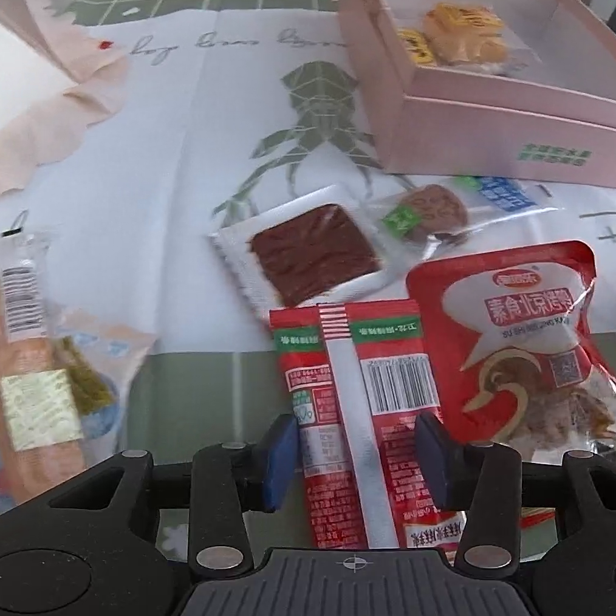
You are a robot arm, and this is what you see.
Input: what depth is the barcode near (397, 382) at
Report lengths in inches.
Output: Close to 6.8 in.
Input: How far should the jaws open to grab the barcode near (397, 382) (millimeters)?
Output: Something like 26 mm.
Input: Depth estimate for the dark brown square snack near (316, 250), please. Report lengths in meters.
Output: Maybe 0.206 m.
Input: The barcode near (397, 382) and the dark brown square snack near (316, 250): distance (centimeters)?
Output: It comes to 7.3 cm.
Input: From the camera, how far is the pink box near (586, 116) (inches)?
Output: 8.2 in from the camera.
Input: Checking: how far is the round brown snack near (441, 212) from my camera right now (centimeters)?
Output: Close to 21.9 cm.
